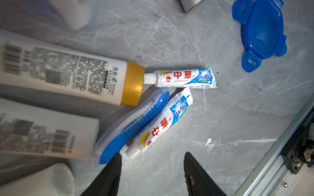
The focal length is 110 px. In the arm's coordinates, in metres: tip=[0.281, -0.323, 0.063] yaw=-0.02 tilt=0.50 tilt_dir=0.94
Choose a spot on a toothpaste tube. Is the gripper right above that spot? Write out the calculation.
Toothpaste tube: at (161, 125)
Going straight down, the gripper lands at: (146, 143)
Error right in the image ≈ 0.020 m
Error up in the image ≈ 0.016 m
Image right, in the arm's axes = (cos(yaw), sin(yaw)) = (cos(-0.02), sin(-0.02)) = (1.000, -0.020)
Image up, in the arm's axes = (-sin(yaw), cos(yaw)) = (0.020, 1.000)
Move = error right · image right + error up · image up = 0.020 · (1.000, -0.020) + 0.016 · (0.020, 1.000) = (0.020, 0.016) m
Goal = tip + move = (0.281, -0.323) + (0.020, 0.016) = (0.301, -0.307) m
Length of the move = √(0.020² + 0.016²) = 0.026 m
Lined up (within 0.02 m)? 0.026 ≥ 0.02, so no
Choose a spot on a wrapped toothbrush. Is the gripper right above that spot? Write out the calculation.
Wrapped toothbrush: at (135, 125)
Going straight down, the gripper lands at: (146, 143)
Error right in the image ≈ -0.010 m
Error up in the image ≈ 0.019 m
Image right, in the arm's axes = (cos(yaw), sin(yaw)) = (cos(-0.02), sin(-0.02)) = (1.000, -0.020)
Image up, in the arm's axes = (-sin(yaw), cos(yaw)) = (0.020, 1.000)
Move = error right · image right + error up · image up = -0.010 · (1.000, -0.020) + 0.019 · (0.020, 1.000) = (-0.010, 0.019) m
Goal = tip + move = (0.281, -0.323) + (-0.010, 0.019) = (0.271, -0.304) m
Length of the move = √((-0.010)² + 0.019²) = 0.021 m
Lined up (within 0.02 m)? 0.021 ≥ 0.02, so no
